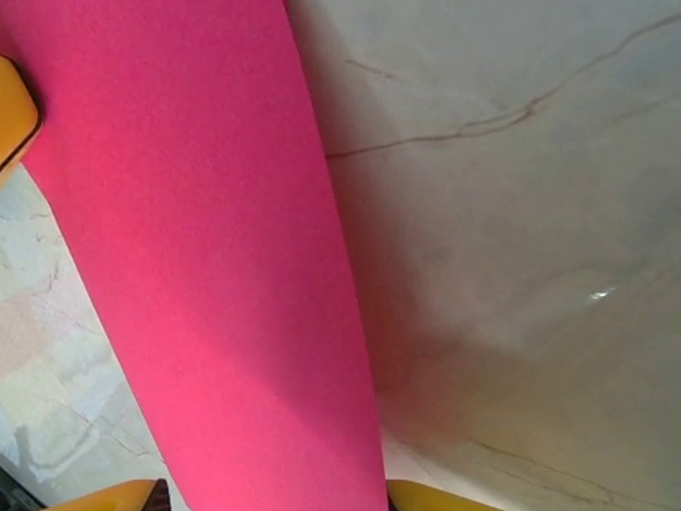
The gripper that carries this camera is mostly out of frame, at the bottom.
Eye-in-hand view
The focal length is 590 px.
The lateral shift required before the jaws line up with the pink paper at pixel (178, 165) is 0.015 metres to the left.
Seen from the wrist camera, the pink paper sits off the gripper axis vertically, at 0.048 metres up.
